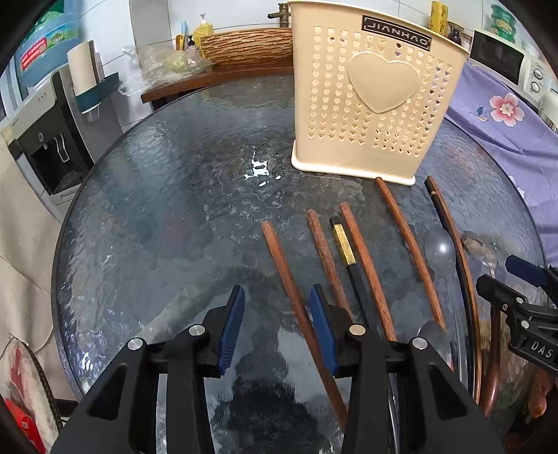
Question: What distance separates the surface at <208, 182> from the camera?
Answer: 7.6 in

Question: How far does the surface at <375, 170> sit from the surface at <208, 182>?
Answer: 6.4 in

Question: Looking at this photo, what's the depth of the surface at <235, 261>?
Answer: 5.7 in

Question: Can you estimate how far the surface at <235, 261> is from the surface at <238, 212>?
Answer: 1.7 in

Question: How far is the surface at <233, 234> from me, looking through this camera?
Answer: 6.2 in

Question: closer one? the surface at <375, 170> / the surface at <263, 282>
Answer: the surface at <263, 282>

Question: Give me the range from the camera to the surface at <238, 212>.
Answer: 6.7 in

